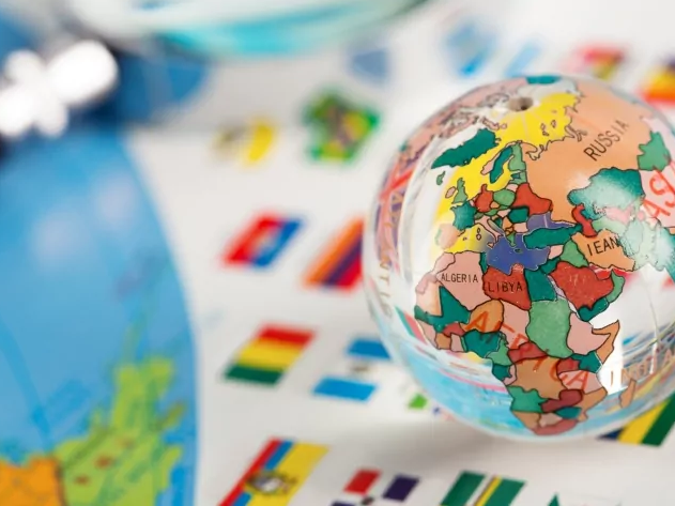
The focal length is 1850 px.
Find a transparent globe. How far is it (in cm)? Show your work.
Pixel: (547, 259)
Endpoints: (527, 79), (566, 435)
Size in the image = √((566 - 527)² + (435 - 79)²) = 358 px
Physical size ≈ 4.5 cm
Distance = focal length · physical size / size in the image = 1850 · 4.5 / 358 = 23.3 cm
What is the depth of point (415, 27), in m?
0.330
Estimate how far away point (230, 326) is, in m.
0.291
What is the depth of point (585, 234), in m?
0.227
